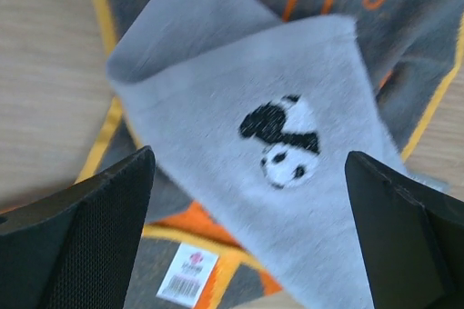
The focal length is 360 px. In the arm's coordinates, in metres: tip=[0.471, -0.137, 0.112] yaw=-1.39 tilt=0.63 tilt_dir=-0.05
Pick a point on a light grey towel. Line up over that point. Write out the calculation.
Light grey towel: pixel (253, 123)
Where the gripper would land: (235, 111)
Error right in the image ≈ 0.011 m
Error up in the image ≈ -0.008 m
Image right, in the arm's axes = (cos(yaw), sin(yaw)) = (cos(-1.39), sin(-1.39)) = (0.180, -0.984)
Image up, in the arm's axes = (-sin(yaw), cos(yaw)) = (0.984, 0.180)
Move = error right * image right + error up * image up = 0.011 * (0.180, -0.984) + (-0.008) * (0.984, 0.180) = (-0.006, -0.012) m
New position = tip + move = (0.471, -0.137) + (-0.006, -0.012) = (0.465, -0.149) m
Distance to move = sqrt((-0.006)^2 + (-0.012)^2) = 0.013 m
Already lined up (within 0.02 m)? 0.013 < 0.02, so yes
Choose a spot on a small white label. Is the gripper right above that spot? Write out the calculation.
Small white label: pixel (186, 277)
Where the gripper would land: (235, 111)
Error right in the image ≈ -0.038 m
Error up in the image ≈ -0.136 m
Image right, in the arm's axes = (cos(yaw), sin(yaw)) = (cos(-1.39), sin(-1.39)) = (0.180, -0.984)
Image up, in the arm's axes = (-sin(yaw), cos(yaw)) = (0.984, 0.180)
Move = error right * image right + error up * image up = -0.038 * (0.180, -0.984) + (-0.136) * (0.984, 0.180) = (-0.141, 0.013) m
New position = tip + move = (0.471, -0.137) + (-0.141, 0.013) = (0.330, -0.124) m
Distance to move = sqrt((-0.141)^2 + 0.013^2) = 0.142 m
Lined up (within 0.02 m)? 0.142 >= 0.02, so no
